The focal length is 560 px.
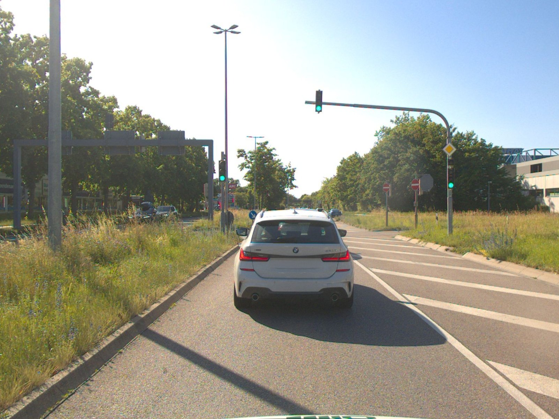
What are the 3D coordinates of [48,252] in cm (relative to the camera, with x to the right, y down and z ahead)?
(-370, 66, 920)

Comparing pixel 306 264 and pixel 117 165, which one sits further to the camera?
pixel 117 165

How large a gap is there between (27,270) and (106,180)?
6404 centimetres

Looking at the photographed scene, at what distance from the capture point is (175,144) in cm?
3934

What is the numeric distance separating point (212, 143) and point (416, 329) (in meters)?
33.3

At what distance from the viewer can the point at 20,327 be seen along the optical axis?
5.81m

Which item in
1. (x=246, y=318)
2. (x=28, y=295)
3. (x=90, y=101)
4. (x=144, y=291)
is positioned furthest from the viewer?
(x=90, y=101)

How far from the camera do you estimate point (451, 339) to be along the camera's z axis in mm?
6642

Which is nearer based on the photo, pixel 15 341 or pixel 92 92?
pixel 15 341

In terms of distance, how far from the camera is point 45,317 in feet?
21.5

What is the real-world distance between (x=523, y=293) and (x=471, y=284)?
125cm

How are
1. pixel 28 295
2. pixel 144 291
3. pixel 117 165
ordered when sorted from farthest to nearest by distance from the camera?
pixel 117 165 → pixel 144 291 → pixel 28 295

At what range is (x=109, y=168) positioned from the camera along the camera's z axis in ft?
235

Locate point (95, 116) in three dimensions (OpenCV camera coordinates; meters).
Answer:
(-19.79, -9.59, 61.69)

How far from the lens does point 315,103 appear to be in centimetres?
2300

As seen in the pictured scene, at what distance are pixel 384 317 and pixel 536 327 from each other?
6.50ft

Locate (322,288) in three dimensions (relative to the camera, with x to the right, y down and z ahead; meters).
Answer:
(0.58, 1.02, 7.59)

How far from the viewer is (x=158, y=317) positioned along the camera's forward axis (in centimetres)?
771

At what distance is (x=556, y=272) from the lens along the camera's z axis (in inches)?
486

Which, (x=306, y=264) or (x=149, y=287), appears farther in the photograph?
(x=149, y=287)

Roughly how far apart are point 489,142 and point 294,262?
251 feet

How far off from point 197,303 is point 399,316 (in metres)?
3.21

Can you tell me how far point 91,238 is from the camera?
12.7 meters
